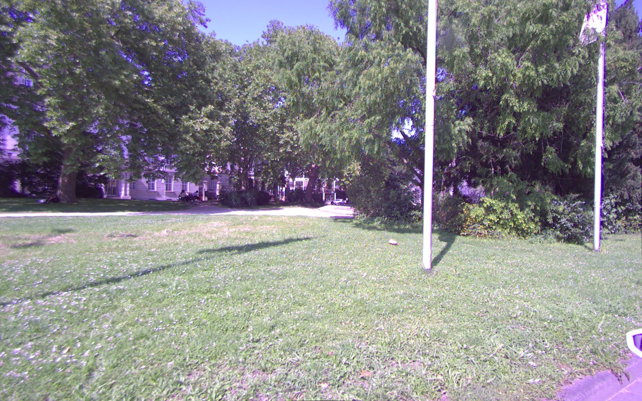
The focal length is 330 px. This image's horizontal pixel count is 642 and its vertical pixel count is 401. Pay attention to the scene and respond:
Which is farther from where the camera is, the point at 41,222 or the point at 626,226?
the point at 626,226

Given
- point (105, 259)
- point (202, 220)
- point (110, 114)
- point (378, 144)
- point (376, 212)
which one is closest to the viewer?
point (105, 259)

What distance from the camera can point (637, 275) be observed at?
607 cm

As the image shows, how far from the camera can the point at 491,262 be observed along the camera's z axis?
6.95 metres

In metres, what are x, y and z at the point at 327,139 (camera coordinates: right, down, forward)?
(0.15, -2.11, 11.34)

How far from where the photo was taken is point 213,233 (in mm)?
8564

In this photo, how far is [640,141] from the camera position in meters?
15.6

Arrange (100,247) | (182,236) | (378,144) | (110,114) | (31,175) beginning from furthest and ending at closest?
(31,175)
(110,114)
(378,144)
(182,236)
(100,247)

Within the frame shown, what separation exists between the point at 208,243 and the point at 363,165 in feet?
117

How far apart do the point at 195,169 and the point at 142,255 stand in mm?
17927

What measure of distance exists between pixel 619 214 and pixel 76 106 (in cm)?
2953

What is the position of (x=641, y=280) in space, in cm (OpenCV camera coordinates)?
(569, 133, 588)

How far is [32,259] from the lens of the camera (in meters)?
5.05

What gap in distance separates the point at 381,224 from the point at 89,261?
1059cm

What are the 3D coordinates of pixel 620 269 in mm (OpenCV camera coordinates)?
(6106, 1313, 6759)

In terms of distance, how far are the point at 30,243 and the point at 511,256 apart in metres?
10.0

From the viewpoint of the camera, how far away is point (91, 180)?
33223 millimetres

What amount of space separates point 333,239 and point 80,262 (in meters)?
5.75

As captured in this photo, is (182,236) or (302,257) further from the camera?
(182,236)

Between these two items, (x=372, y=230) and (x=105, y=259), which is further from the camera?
(x=372, y=230)

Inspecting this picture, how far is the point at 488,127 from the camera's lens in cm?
1238

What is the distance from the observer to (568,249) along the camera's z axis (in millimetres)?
9395

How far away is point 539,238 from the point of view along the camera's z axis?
11.0 metres
